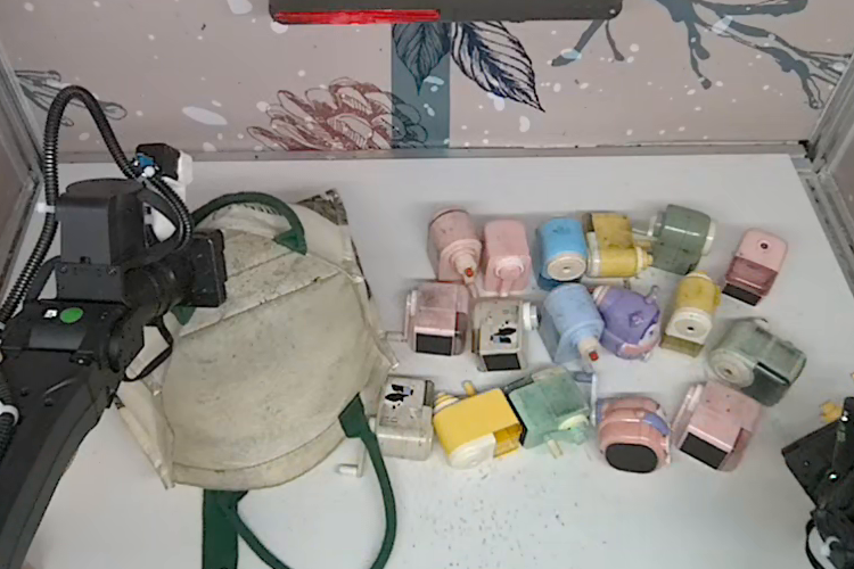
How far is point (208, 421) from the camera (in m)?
0.960
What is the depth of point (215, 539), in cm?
86.6
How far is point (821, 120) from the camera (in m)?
1.229
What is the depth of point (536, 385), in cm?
92.8
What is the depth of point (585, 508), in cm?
90.4
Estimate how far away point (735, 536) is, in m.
0.897
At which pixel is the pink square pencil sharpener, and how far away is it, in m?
(754, 263), 1.031 m
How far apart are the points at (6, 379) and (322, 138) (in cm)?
77.7
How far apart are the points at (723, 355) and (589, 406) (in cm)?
17.5
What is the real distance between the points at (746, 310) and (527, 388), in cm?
33.5
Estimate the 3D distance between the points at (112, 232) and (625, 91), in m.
0.831
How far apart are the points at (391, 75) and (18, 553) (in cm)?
84.8
